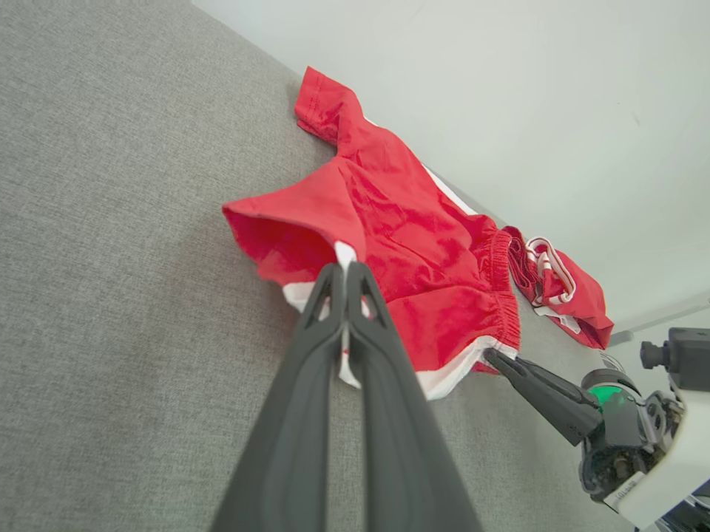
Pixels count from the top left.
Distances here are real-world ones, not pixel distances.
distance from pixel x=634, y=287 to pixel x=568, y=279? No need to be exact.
Estimated: 91 cm.
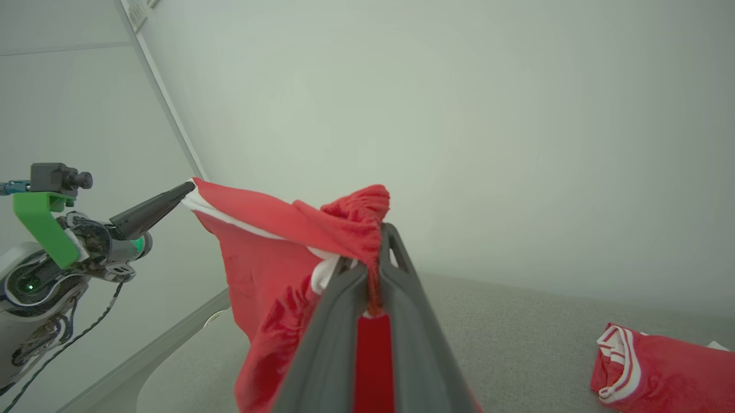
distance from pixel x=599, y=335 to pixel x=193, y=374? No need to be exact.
Estimated: 66 cm.
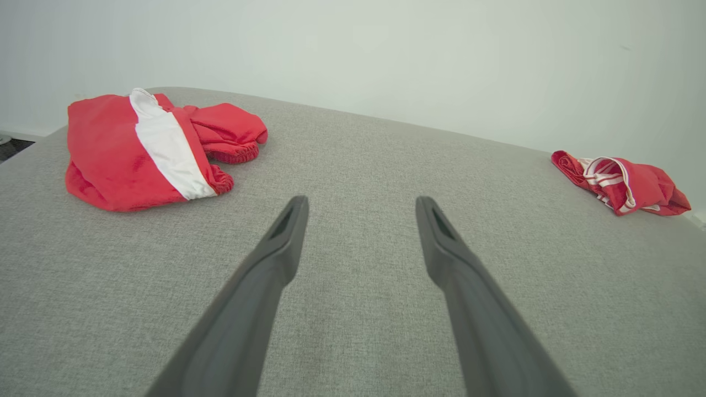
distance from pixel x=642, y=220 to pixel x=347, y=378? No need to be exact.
Estimated: 50 cm.
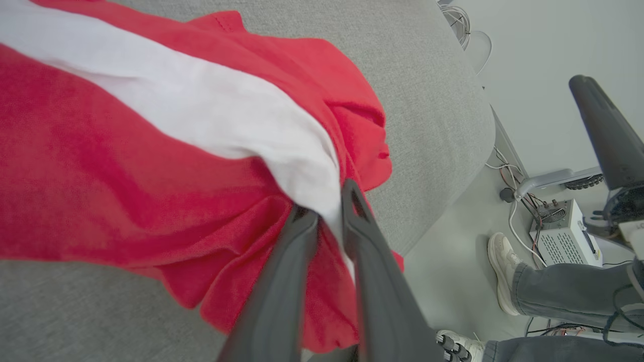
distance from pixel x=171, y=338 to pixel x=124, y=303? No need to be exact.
Estimated: 3 cm.
